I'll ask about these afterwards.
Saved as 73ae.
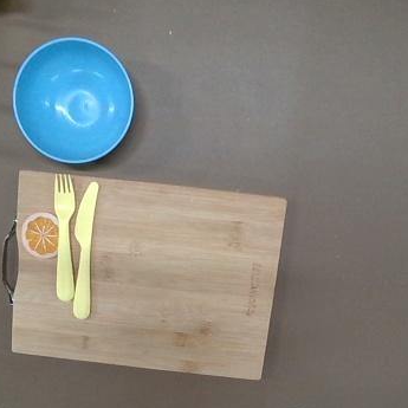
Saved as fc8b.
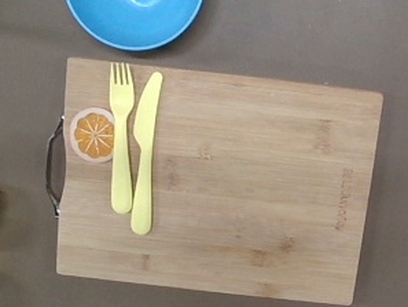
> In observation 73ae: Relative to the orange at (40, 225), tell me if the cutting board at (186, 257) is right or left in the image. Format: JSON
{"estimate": "right"}
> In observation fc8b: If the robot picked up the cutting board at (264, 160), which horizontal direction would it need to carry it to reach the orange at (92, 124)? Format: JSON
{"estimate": "left"}
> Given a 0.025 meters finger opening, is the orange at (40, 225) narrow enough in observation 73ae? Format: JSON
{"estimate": false}
